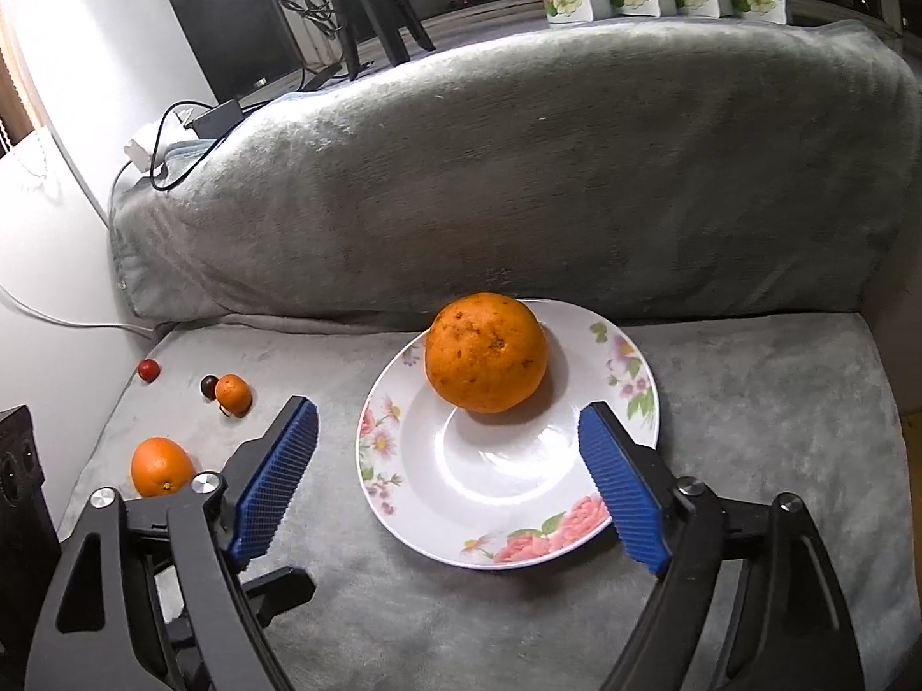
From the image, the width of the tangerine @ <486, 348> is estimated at 0.072 m.
